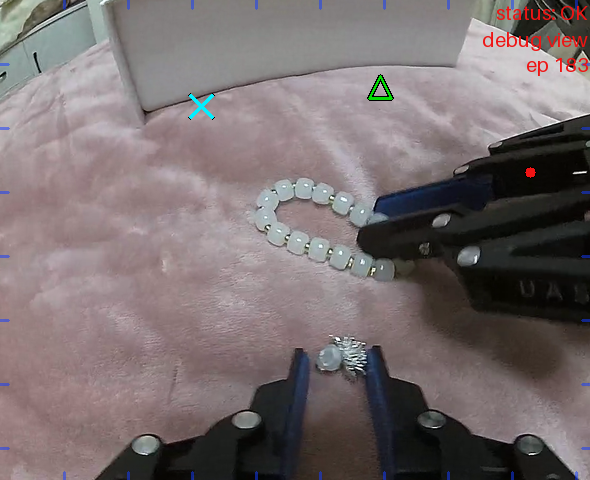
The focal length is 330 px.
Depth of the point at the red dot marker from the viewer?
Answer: 11 cm
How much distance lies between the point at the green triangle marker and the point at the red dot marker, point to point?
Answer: 13 cm
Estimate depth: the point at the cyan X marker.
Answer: 21 cm
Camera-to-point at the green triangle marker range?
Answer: 21 cm
